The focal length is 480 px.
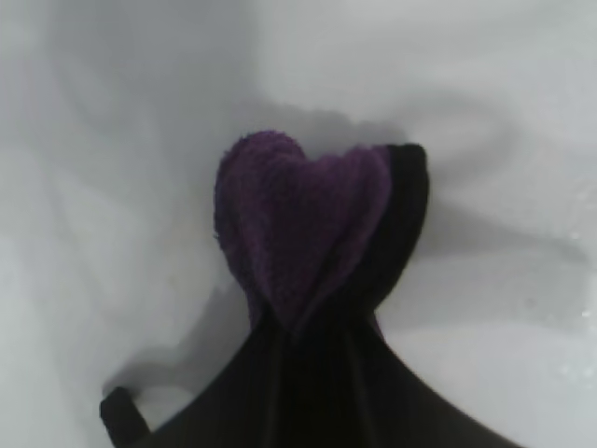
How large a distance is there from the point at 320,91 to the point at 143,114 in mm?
54

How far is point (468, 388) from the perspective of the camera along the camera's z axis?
0.432ft

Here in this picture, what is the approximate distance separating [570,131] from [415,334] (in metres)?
0.065

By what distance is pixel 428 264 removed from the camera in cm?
12.9

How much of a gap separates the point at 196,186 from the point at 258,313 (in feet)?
0.166

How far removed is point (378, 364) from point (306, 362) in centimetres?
1.8

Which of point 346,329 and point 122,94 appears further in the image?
point 122,94

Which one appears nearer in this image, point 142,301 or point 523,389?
point 523,389

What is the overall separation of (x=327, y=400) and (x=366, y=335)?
1.6cm

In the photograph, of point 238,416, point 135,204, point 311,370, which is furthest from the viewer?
point 135,204

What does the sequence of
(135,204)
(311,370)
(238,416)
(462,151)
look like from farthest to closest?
1. (135,204)
2. (462,151)
3. (311,370)
4. (238,416)

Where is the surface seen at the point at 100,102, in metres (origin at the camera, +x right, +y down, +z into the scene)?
(-0.060, -0.033, 0.145)

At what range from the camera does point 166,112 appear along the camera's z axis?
14.0 centimetres

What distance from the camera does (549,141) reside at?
11.6 centimetres

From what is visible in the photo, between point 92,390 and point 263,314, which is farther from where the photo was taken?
point 92,390

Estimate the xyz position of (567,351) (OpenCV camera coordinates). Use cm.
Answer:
(6.8, 3.5, 12.4)

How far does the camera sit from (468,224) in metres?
0.124

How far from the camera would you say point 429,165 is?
12.5 centimetres

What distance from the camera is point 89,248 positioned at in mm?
156

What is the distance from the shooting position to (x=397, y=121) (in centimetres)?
12.4

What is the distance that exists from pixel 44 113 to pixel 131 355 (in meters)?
0.082

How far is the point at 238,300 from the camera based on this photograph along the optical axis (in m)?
0.146

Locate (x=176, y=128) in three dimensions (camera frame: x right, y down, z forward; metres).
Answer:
(-0.036, -0.025, 0.140)
